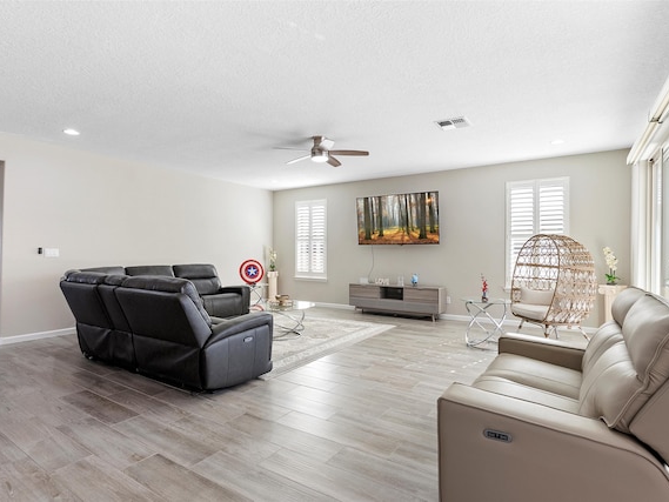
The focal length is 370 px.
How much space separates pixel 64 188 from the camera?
209 inches

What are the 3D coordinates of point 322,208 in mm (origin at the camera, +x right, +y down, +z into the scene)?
(-259, -936, 8250)

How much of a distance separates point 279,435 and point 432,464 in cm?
97

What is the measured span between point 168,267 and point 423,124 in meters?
4.43

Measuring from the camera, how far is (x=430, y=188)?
22.5 ft

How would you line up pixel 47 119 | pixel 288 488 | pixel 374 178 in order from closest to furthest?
pixel 288 488 → pixel 47 119 → pixel 374 178

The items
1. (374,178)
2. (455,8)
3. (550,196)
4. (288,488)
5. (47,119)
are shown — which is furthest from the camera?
(374,178)

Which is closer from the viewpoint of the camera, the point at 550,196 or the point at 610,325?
the point at 610,325

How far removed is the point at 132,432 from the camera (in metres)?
2.48

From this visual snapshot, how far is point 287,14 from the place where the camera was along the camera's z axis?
2.33 metres

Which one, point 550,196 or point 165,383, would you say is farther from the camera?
point 550,196

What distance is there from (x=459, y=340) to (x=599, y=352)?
304 centimetres

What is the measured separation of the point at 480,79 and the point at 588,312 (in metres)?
3.10

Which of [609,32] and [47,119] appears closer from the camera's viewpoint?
[609,32]

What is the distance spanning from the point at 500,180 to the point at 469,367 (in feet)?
11.8

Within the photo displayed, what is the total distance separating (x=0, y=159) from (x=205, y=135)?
2559 mm

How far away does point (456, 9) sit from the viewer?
7.43 ft

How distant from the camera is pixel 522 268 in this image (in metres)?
5.79

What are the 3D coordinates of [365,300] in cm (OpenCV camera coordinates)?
(59, 94, 715)

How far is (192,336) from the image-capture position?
299cm

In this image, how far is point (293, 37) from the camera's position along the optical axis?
257 centimetres

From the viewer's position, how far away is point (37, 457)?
2.17m

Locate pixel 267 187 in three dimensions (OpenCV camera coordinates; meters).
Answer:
(-1.52, -1.44, 8.49)
